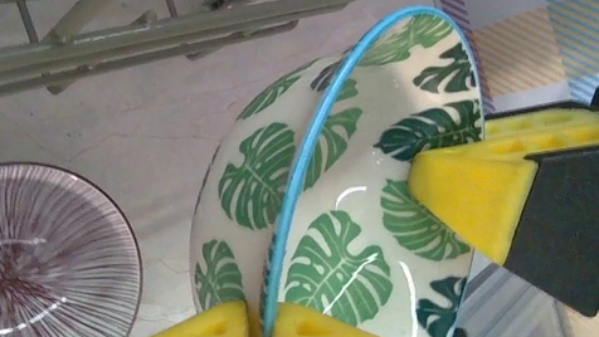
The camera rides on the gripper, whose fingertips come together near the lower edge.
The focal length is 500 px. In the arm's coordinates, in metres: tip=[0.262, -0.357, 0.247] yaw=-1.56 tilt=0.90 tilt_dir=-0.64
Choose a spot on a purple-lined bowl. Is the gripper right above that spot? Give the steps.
Purple-lined bowl: pixel (0, 286)
Going straight down, the gripper lands at: (12, 283)
Error right in the image ≈ -0.006 m
Error up in the image ≈ -0.001 m
Image right, in the arm's axes = (cos(yaw), sin(yaw)) = (cos(-1.56), sin(-1.56)) = (0.011, -1.000)
Image up, in the arm's axes = (-sin(yaw), cos(yaw)) = (1.000, 0.011)
Move = error right * image right + error up * image up = -0.006 * (0.011, -1.000) + (-0.001) * (1.000, 0.011) = (-0.001, 0.006) m
Goal = tip + move = (0.262, -0.357) + (-0.001, 0.006) = (0.261, -0.351) m
Distance to move = sqrt((-0.001)^2 + 0.006^2) = 0.006 m
Lined up (within 0.02 m)? 0.006 < 0.02, so yes
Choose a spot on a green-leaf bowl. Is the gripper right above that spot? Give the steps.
Green-leaf bowl: pixel (364, 257)
Going straight down, the gripper lands at: (12, 283)
Error right in the image ≈ 0.078 m
Error up in the image ≈ 0.013 m
Image right, in the arm's axes = (cos(yaw), sin(yaw)) = (cos(-1.56), sin(-1.56)) = (0.011, -1.000)
Image up, in the arm's axes = (-sin(yaw), cos(yaw)) = (1.000, 0.011)
Move = error right * image right + error up * image up = 0.078 * (0.011, -1.000) + 0.013 * (1.000, 0.011) = (0.014, -0.078) m
Goal = tip + move = (0.262, -0.357) + (0.014, -0.078) = (0.276, -0.435) m
Distance to move = sqrt(0.014^2 + (-0.078)^2) = 0.079 m
Lined up (within 0.02 m)? 0.079 >= 0.02, so no
